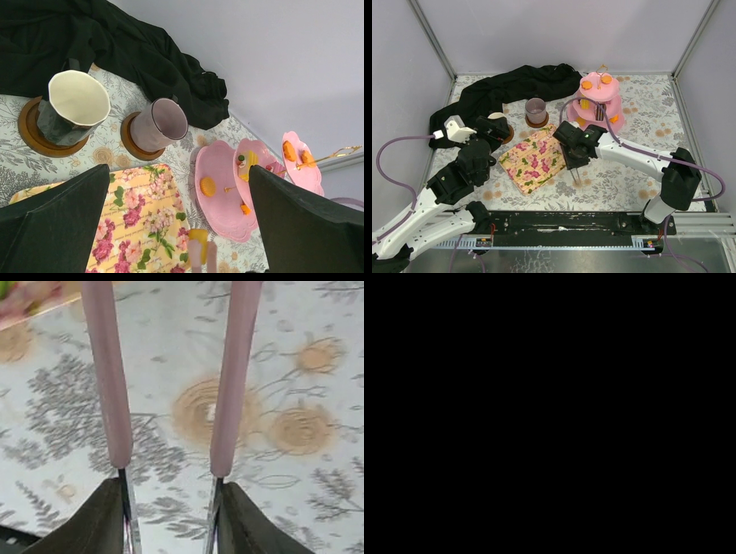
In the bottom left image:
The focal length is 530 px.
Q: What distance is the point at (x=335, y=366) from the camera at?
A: Around 23.5 centimeters.
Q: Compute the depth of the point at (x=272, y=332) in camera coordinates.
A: Around 22.9 centimeters.
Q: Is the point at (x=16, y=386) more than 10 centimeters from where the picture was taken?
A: Yep.
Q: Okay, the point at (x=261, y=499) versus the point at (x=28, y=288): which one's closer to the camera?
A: The point at (x=28, y=288).
